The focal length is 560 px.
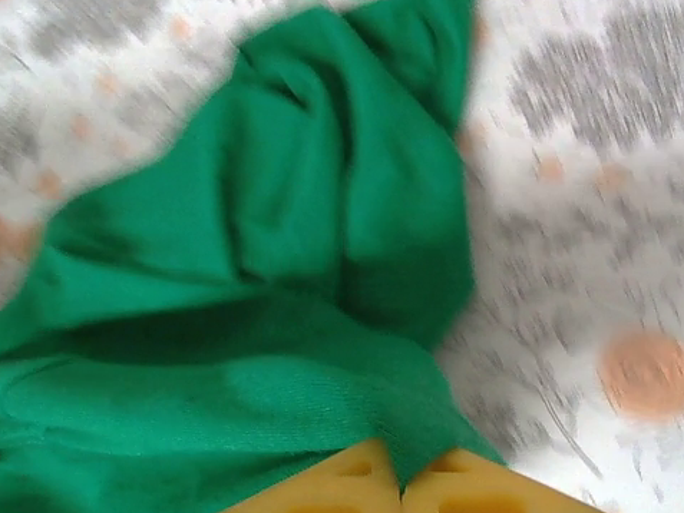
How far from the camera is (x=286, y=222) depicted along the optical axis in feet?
0.81

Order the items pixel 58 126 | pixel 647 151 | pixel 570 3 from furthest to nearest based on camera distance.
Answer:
pixel 58 126 → pixel 570 3 → pixel 647 151

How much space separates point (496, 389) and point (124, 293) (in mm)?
168

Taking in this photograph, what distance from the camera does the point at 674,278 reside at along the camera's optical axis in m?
0.23

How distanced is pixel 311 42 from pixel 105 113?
173 mm

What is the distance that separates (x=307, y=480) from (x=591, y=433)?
7.48 inches

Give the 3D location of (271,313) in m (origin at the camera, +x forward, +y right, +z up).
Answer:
(0.233, -0.028, -0.023)

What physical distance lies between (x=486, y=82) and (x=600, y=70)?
5.7 cm

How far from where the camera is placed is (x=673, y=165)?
0.24m

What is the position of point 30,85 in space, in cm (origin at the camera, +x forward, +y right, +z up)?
(42.3, -22.5, 12.4)

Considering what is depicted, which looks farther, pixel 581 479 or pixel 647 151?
pixel 647 151

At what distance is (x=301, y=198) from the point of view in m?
0.25

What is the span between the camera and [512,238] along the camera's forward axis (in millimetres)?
263

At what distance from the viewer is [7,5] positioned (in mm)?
465

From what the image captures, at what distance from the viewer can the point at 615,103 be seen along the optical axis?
0.26 meters

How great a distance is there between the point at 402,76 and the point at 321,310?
0.14m

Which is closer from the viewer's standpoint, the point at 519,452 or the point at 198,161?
the point at 519,452

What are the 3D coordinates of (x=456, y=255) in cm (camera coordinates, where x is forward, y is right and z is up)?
(25.4, 5.3, 0.0)

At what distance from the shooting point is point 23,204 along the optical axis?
0.39 meters

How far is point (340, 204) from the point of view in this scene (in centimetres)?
25.4

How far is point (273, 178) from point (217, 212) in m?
0.03

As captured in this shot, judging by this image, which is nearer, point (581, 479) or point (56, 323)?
point (581, 479)

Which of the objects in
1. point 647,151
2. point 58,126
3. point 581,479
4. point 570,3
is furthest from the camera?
point 58,126
